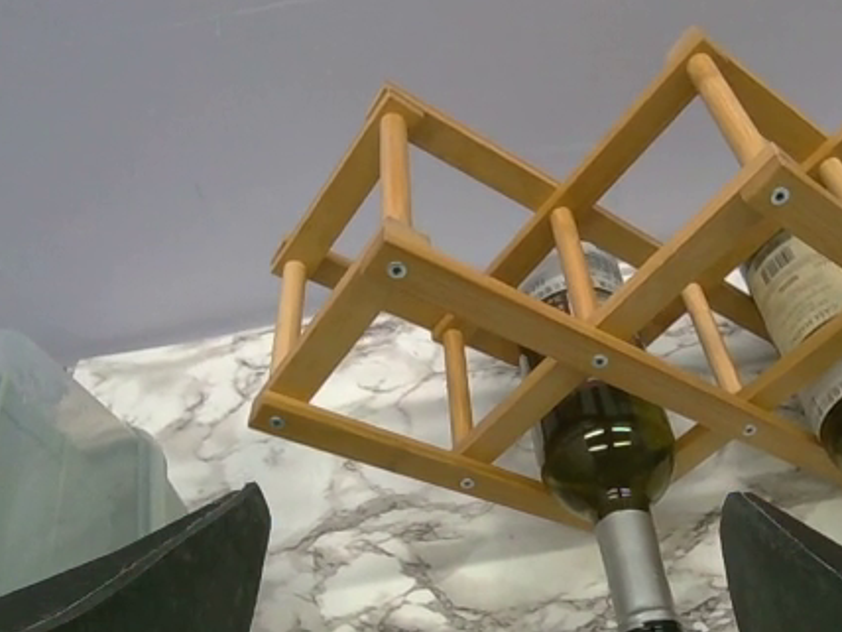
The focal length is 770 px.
### To line the gripper up with the wine rack located at (803, 182) along the image's horizontal axis, should it move left or right?
right

### If the gripper travels 100 mm the way it's pointing, do its fingertips pass the point level with the wine rack located at (803, 182)?
no

